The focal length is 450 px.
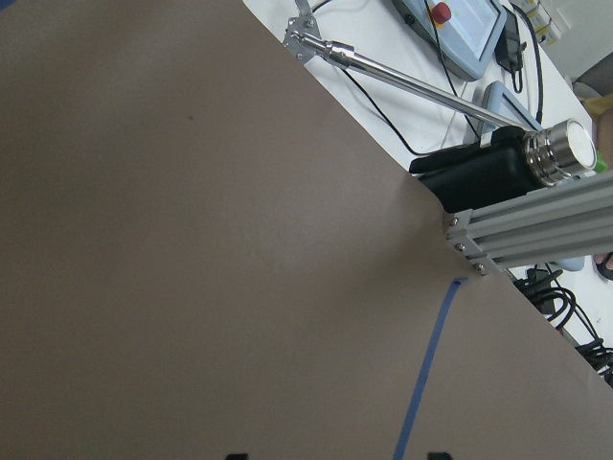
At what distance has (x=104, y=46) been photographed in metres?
0.282

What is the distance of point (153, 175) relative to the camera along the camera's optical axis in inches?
11.12

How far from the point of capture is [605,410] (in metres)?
0.549

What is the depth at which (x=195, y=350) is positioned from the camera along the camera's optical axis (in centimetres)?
27.3

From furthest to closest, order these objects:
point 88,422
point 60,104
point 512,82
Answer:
point 512,82 → point 60,104 → point 88,422

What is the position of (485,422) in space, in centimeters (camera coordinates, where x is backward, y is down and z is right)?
(-41.3, 17.6, 16.5)

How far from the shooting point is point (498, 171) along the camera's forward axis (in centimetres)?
40.7

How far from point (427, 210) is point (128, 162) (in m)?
0.275

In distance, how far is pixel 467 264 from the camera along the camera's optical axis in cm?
44.4

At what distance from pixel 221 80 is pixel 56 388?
0.743 feet

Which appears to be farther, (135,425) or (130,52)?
(130,52)

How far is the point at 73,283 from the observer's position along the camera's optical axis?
0.243 meters

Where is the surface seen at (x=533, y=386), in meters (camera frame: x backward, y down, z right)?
(-0.470, 0.163, 0.240)

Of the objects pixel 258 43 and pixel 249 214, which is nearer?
pixel 249 214

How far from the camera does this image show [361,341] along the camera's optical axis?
349 millimetres

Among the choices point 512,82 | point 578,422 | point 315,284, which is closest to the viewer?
point 315,284

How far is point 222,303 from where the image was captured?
290mm

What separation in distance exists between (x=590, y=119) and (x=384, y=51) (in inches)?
26.47

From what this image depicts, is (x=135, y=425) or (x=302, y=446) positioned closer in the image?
(x=135, y=425)

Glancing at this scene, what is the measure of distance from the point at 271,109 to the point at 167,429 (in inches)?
9.25

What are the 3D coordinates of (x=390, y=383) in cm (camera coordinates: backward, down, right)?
(-35.6, 12.1, 6.7)

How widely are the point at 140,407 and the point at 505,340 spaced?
364 millimetres

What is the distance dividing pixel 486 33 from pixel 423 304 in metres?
0.569
